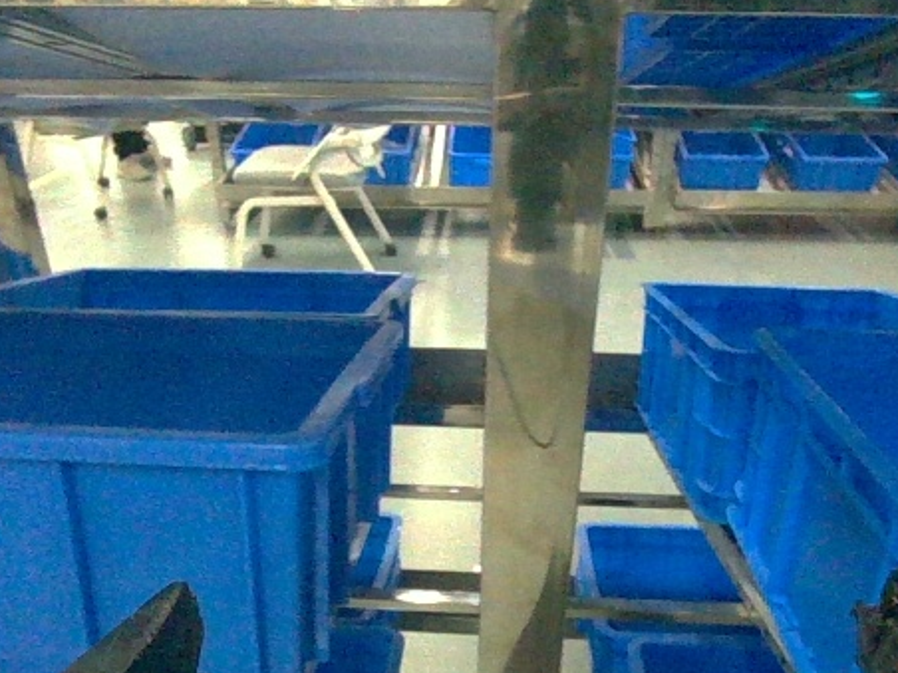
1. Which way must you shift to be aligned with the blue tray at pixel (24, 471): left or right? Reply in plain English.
Compared with the jaws, the blue tray at pixel (24, 471) is off to the left.
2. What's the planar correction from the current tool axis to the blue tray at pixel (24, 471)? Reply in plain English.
The sideways and vertical offset from the gripper's axis to the blue tray at pixel (24, 471) is 23.9 cm to the left and 16.0 cm down.
